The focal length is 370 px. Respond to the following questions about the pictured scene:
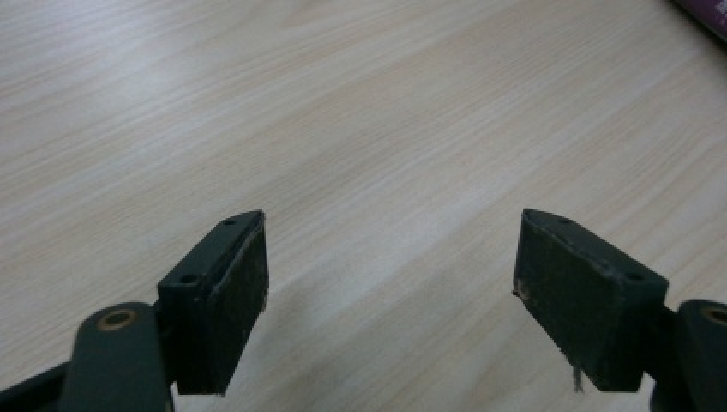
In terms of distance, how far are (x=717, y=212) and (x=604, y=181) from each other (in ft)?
0.140

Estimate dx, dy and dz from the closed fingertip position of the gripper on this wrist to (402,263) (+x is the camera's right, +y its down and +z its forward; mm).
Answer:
(4, 12, 15)

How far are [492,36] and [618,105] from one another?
0.223ft

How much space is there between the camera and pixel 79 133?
150mm

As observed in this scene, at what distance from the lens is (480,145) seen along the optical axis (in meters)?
0.155

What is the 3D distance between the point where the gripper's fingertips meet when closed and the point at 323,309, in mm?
35

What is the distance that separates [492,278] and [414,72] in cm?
10.2

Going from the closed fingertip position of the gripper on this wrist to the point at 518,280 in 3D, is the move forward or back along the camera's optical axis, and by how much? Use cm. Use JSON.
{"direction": "back", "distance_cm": 1.8}

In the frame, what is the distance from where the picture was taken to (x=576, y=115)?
0.165 m

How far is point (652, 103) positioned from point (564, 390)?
0.140 m

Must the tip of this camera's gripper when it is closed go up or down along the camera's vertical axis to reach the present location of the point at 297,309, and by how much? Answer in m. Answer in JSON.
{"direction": "down", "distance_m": 0.026}

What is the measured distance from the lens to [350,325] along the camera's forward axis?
0.385ft

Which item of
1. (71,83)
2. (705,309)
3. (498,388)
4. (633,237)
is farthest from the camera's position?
(71,83)

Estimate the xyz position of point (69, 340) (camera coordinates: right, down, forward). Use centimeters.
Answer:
(-8.9, 4.1, 11.2)

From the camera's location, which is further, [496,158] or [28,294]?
[496,158]

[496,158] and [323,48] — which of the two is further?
[323,48]

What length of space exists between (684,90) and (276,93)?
0.631 ft

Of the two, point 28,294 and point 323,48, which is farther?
point 323,48

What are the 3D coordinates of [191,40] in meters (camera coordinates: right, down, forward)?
(-0.084, -0.081, 0.180)

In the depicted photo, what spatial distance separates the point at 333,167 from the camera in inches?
5.77

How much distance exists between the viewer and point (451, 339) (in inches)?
4.59

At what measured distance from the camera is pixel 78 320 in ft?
0.377

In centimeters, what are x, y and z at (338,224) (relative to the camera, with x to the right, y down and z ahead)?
(-0.9, 0.6, 13.5)

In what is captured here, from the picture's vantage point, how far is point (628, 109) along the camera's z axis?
169 millimetres

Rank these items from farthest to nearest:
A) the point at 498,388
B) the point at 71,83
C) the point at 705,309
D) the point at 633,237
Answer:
the point at 71,83, the point at 633,237, the point at 498,388, the point at 705,309

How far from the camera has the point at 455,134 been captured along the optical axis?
15.7 cm

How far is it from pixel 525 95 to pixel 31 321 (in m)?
0.205
